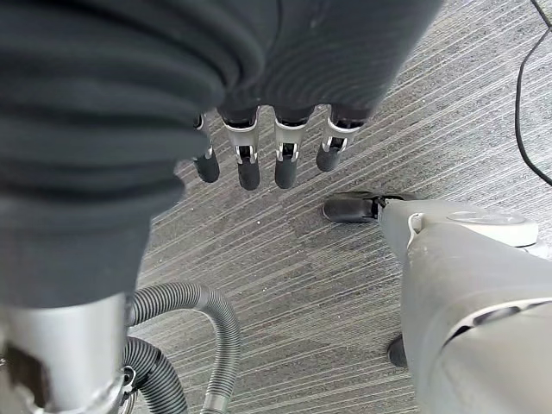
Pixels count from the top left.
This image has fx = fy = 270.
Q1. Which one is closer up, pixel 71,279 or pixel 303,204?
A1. pixel 71,279

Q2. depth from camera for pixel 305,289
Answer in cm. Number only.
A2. 65.8

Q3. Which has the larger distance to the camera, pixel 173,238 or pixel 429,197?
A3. pixel 173,238

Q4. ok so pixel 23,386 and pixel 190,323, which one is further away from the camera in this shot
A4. pixel 190,323

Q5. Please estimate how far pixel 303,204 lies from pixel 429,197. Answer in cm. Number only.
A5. 25.5

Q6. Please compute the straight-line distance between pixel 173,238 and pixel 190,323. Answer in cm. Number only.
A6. 24.4

